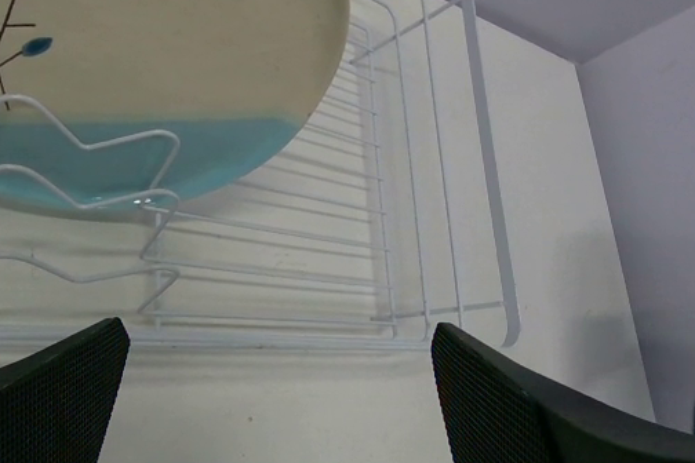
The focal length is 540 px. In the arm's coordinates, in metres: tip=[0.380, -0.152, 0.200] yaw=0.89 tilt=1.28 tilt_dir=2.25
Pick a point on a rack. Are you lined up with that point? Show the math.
Rack: at (341, 248)
Spot straight below the gripper: (87, 387)
Gap right in the image ≈ 0.178 m
Gap up in the image ≈ 0.121 m
Image right, in the arm's axes = (cos(yaw), sin(yaw)) = (cos(0.89), sin(0.89)) = (0.629, 0.777)
Image up, in the arm's axes = (-sin(yaw), cos(yaw)) = (-0.777, 0.629)
Move = gap right × image right + gap up × image up = 0.178 × (0.629, 0.777) + 0.121 × (-0.777, 0.629) = (0.018, 0.214) m
New position = tip + move = (0.380, -0.152) + (0.018, 0.214) = (0.398, 0.062) m
Distance to move = √(0.018² + 0.214²) = 0.215 m
Lined up (within 0.02 m)? 0.215 ≥ 0.02, so no
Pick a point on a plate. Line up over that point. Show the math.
Plate: at (206, 36)
Spot straight below the gripper: (87, 387)
Gap right in the image ≈ -0.007 m, ignoring height (the point only appears right of the landing spot because of the viewpoint)
Gap up in the image ≈ 0.134 m
Image right, in the arm's axes = (cos(yaw), sin(yaw)) = (cos(0.89), sin(0.89)) = (0.629, 0.777)
Image up, in the arm's axes = (-sin(yaw), cos(yaw)) = (-0.777, 0.629)
Move = gap right × image right + gap up × image up = -0.007 × (0.629, 0.777) + 0.134 × (-0.777, 0.629) = (-0.109, 0.079) m
New position = tip + move = (0.380, -0.152) + (-0.109, 0.079) = (0.271, -0.073) m
Distance to move = √((-0.109)² + 0.079²) = 0.135 m
Lined up already (within 0.02 m)? 0.135 ≥ 0.02, so no
